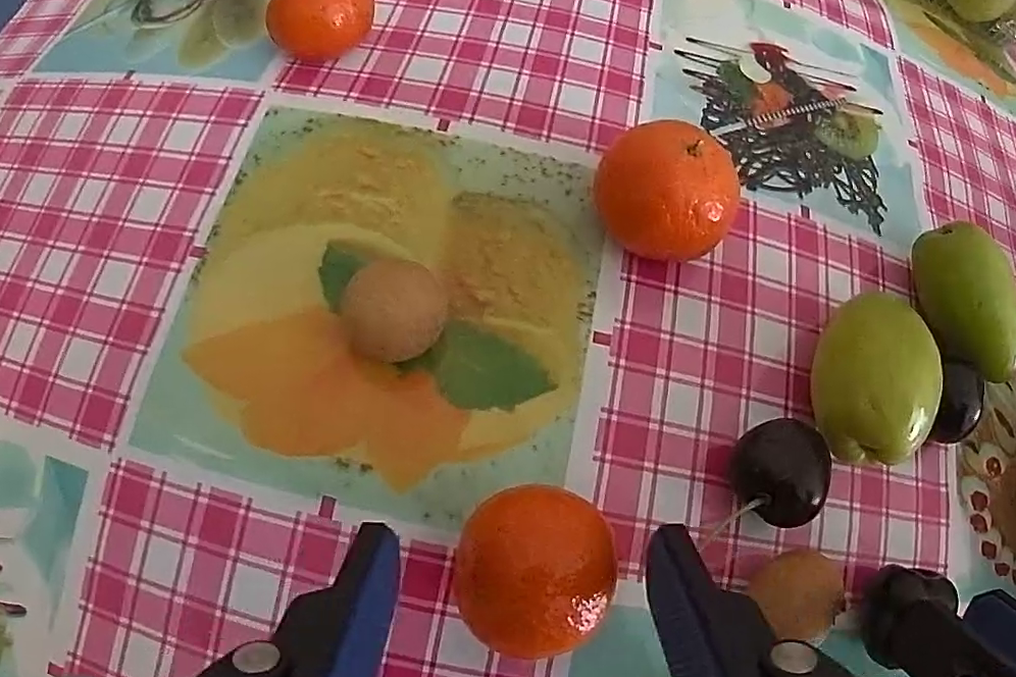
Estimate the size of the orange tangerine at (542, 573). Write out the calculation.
Real size ≈ 3.3 cm
Opposite edges: (454, 556), (614, 588)
Size in pixels = √((614 − 454)² + (588 − 556)²) = 163 px
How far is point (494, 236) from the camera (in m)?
0.174
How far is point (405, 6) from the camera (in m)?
0.201
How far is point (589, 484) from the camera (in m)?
0.155
